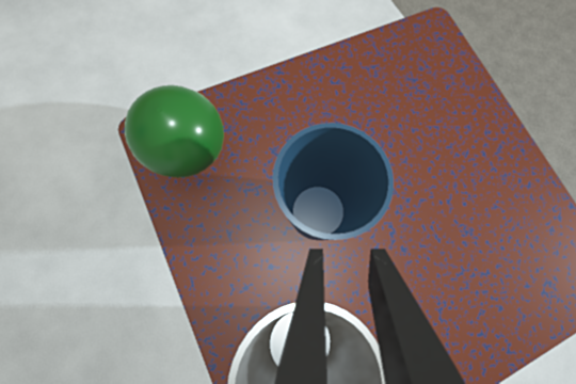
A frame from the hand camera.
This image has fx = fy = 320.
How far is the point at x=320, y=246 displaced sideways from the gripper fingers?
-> Left 0.3 in
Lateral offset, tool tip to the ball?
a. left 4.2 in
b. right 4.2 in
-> a. left 4.2 in
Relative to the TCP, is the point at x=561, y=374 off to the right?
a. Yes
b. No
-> a. Yes
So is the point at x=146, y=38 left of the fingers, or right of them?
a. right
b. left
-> b. left
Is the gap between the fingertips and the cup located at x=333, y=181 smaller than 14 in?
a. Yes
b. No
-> a. Yes
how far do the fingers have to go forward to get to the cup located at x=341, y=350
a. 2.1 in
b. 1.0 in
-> a. 2.1 in
